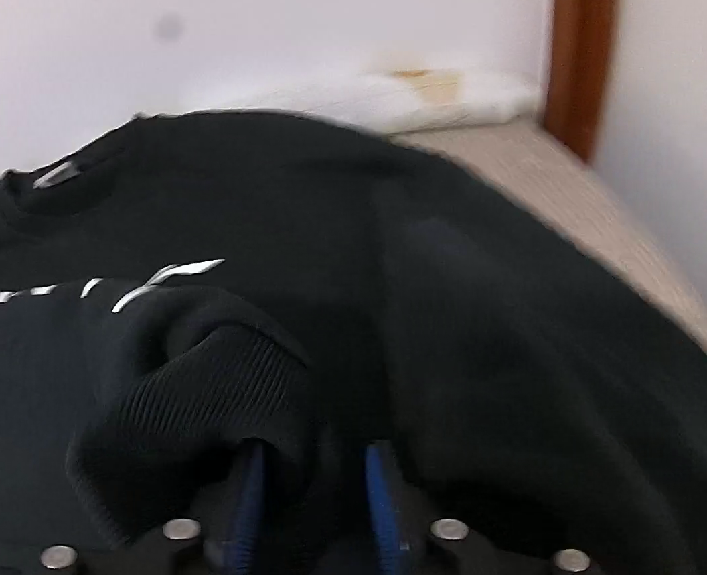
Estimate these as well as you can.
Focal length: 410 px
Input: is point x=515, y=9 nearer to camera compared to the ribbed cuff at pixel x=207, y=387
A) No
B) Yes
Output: A
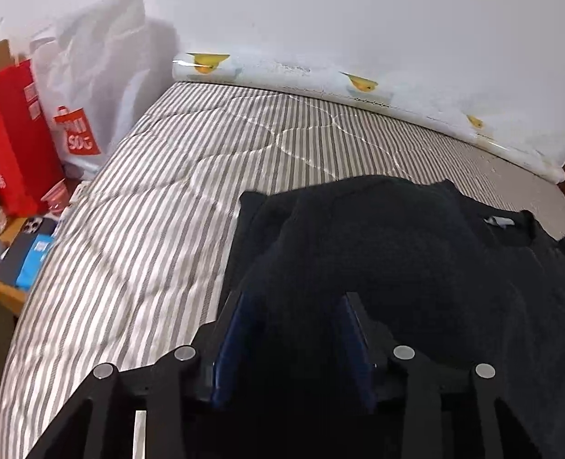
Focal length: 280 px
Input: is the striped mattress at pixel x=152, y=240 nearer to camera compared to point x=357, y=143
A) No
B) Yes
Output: B
